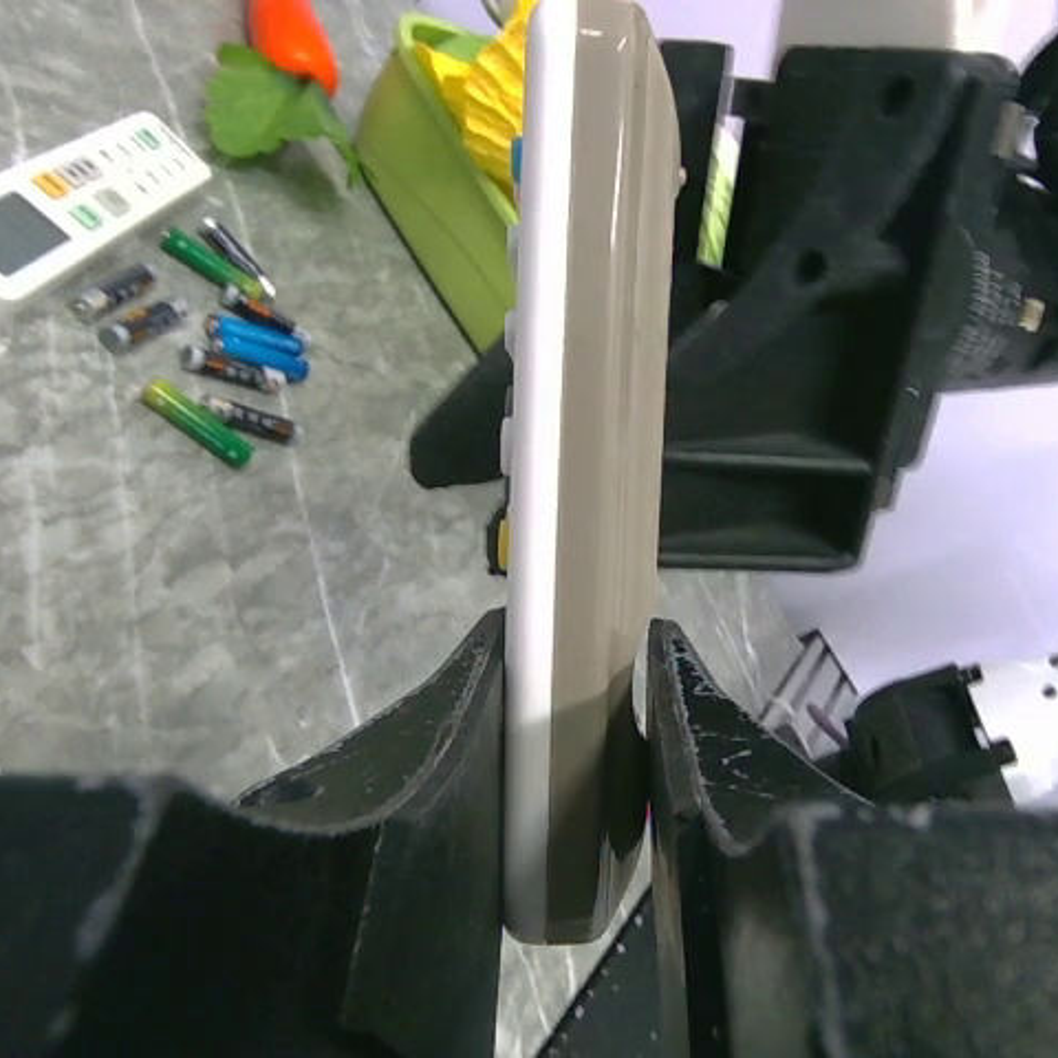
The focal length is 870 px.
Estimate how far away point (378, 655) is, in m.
0.35
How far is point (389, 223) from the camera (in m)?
0.54
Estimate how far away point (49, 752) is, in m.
0.23
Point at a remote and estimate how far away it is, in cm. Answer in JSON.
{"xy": [27, 225], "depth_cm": 29.0}
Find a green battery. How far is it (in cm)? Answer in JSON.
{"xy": [166, 397], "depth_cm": 31.6}
